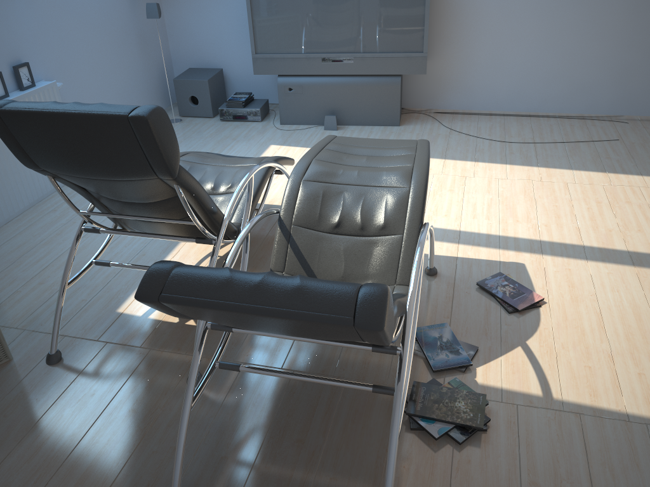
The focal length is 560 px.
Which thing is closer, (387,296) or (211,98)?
(387,296)

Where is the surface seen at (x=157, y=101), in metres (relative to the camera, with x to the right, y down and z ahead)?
(-1.82, -1.54, 6.11)

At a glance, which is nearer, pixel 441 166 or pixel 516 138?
pixel 441 166

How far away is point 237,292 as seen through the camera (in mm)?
1592

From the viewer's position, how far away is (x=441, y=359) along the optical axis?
262 centimetres

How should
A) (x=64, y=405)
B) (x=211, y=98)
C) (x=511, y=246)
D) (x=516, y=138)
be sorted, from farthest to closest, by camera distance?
(x=211, y=98)
(x=516, y=138)
(x=511, y=246)
(x=64, y=405)

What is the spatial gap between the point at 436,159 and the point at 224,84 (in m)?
2.72

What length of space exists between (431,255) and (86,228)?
6.04 feet

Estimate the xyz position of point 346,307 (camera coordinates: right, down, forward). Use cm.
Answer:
(6, 17, 152)

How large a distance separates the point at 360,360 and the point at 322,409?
349 mm

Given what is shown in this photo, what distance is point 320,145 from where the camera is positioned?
3.19 metres

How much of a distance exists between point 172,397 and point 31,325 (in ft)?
3.46

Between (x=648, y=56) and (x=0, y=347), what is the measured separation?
5577 millimetres

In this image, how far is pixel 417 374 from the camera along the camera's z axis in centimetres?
259

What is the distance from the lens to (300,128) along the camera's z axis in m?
5.63

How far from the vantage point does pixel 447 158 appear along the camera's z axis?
15.7 feet

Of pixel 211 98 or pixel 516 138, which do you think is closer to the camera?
pixel 516 138

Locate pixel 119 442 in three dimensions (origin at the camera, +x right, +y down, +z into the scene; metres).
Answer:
(-0.85, 0.82, 2.32)

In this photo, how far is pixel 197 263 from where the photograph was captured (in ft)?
11.5

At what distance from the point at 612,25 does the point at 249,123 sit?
11.6 feet

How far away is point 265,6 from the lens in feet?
17.2

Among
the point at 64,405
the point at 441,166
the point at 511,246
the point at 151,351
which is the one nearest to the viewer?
the point at 64,405

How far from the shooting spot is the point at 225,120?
19.4 feet
